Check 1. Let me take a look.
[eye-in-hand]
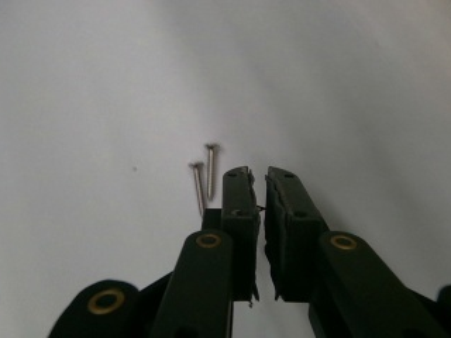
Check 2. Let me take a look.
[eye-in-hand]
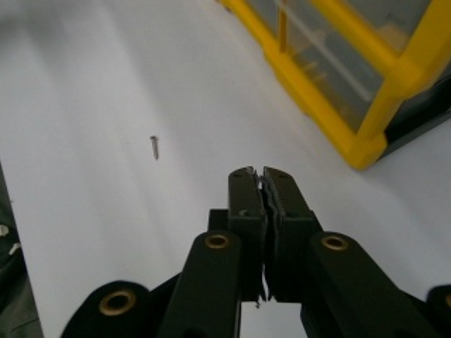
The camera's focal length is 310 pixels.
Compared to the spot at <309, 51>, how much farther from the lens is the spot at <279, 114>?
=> 44 mm
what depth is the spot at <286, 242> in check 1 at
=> 73 mm
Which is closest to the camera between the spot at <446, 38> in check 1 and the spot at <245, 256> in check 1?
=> the spot at <245, 256> in check 1
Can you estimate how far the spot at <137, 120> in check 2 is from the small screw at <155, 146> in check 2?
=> 41 mm
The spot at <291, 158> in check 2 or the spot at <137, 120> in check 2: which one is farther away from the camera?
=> the spot at <137, 120> in check 2
